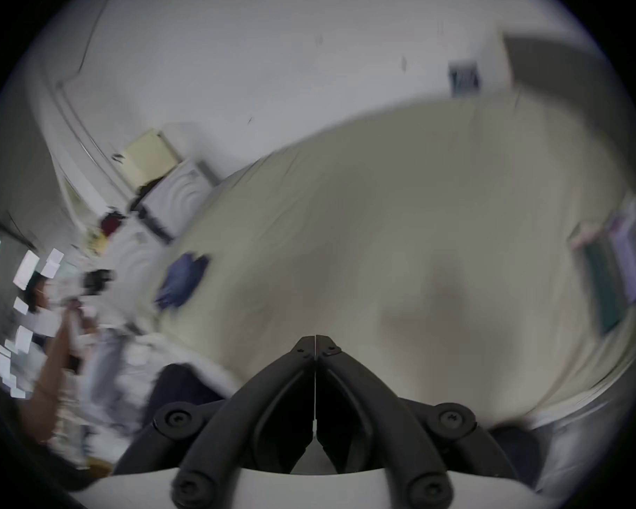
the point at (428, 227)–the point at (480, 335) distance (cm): 18
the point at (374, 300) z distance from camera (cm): 26
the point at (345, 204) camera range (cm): 42
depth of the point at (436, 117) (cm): 51
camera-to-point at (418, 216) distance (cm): 31
